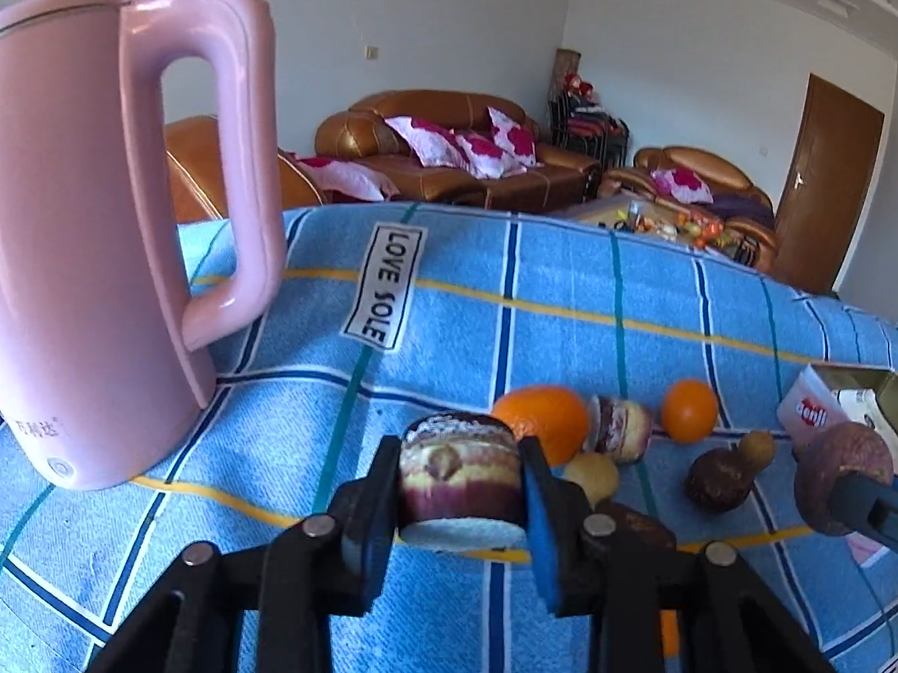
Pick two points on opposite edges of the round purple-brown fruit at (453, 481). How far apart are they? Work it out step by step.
Real span ≈ 3.1 cm
Endpoints: (400, 481), (521, 481)
Apparent span = 521 - 400 = 121 px
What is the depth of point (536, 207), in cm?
247.9
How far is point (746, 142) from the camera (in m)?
2.905
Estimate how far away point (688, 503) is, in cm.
17.9
